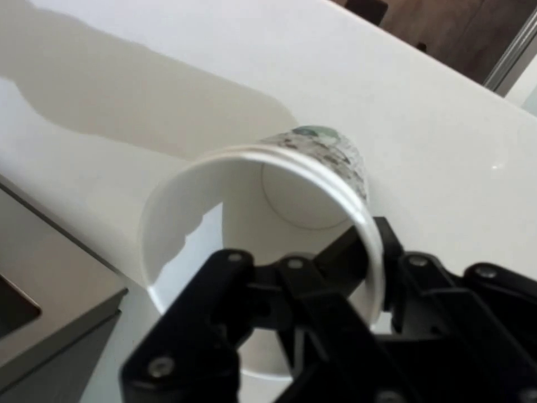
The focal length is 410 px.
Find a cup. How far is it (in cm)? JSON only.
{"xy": [218, 200], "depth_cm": 20.6}
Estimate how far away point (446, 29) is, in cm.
101.0
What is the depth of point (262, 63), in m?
0.29
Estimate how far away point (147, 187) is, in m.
0.35
